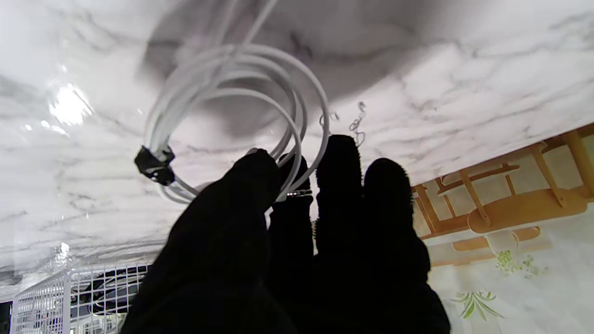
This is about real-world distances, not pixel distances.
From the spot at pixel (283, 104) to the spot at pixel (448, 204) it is 59.5 cm.
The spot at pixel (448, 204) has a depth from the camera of 57.5 cm.
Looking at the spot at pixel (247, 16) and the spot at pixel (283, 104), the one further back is the spot at pixel (283, 104).
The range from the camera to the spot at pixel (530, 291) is 44.6 cm.
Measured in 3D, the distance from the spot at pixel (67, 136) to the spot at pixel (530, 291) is 65.9 cm.
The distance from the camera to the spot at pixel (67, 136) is 9.9 cm.
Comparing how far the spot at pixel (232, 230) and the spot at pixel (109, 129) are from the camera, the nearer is the spot at pixel (232, 230).
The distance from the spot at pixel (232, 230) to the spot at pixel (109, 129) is 7.6 cm.
